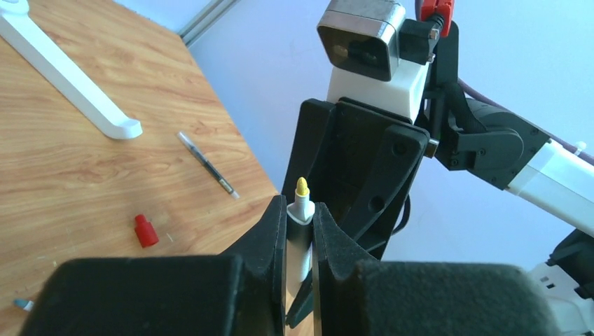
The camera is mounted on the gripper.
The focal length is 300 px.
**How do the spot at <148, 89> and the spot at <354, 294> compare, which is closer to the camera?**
The spot at <354, 294>, by the look of it.

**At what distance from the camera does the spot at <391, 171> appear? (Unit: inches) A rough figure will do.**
The spot at <391, 171> sits about 7 inches away.

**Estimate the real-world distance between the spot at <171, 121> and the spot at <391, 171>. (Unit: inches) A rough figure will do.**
Approximately 16 inches.

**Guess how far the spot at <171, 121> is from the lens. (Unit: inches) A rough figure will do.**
Maybe 19 inches.

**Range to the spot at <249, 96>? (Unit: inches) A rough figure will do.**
30 inches.

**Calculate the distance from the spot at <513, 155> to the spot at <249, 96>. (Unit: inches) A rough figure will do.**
About 24 inches, straight-line.

